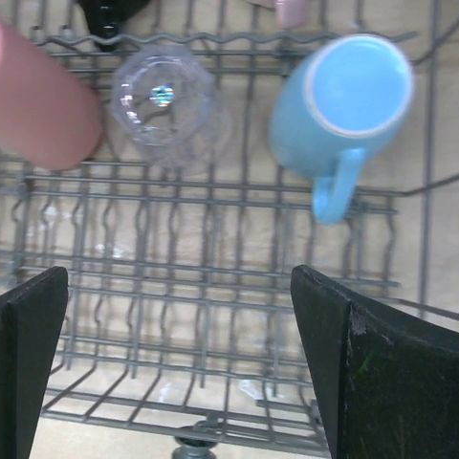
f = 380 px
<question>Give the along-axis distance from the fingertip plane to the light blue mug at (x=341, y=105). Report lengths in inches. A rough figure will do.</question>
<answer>4 inches</answer>
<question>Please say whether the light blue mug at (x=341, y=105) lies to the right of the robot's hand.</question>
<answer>yes</answer>
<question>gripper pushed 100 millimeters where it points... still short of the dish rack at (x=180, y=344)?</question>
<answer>no</answer>
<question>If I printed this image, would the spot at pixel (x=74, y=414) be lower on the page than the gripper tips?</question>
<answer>yes</answer>
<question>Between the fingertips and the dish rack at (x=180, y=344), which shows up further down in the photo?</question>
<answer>the dish rack at (x=180, y=344)</answer>
